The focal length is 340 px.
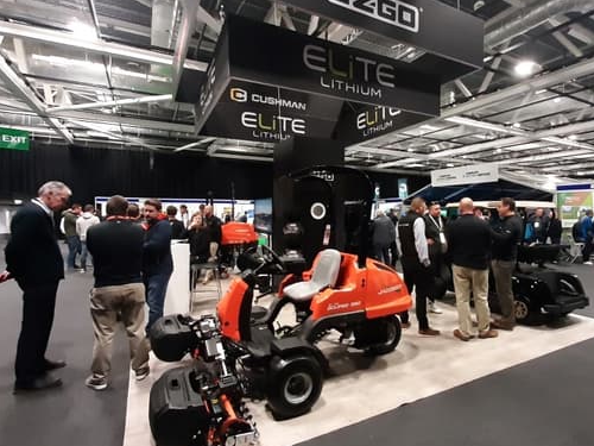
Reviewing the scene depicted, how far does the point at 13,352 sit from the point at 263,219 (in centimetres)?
660

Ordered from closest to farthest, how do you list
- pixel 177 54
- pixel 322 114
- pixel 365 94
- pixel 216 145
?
pixel 365 94 < pixel 177 54 < pixel 322 114 < pixel 216 145

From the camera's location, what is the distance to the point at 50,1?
5.08 meters

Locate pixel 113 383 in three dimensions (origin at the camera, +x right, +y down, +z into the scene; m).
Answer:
(-1.55, 1.37, 3.13)

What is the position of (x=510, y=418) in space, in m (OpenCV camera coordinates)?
(1.56, 1.41, 2.33)

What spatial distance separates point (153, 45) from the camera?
535 cm

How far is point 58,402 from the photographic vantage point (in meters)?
2.87

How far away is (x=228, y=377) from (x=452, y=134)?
1131 centimetres

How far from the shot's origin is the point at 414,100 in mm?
3606

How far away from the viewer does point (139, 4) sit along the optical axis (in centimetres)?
498

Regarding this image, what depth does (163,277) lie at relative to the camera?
386cm

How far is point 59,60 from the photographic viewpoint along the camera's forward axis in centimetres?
670

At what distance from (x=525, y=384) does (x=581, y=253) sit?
9.88 m

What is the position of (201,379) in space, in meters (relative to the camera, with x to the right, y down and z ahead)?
(-0.65, 1.10, 2.50)

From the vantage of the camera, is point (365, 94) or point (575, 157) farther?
point (575, 157)

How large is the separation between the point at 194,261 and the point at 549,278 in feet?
17.4

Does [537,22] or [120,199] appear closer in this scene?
[120,199]

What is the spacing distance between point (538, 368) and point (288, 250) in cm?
392

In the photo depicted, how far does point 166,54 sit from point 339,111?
2.88 m

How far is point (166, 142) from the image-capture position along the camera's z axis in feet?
49.4

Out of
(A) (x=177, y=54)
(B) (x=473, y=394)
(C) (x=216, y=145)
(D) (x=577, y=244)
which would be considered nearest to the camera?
(B) (x=473, y=394)

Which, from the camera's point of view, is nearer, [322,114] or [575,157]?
[322,114]

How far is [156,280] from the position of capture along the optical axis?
3.82 meters
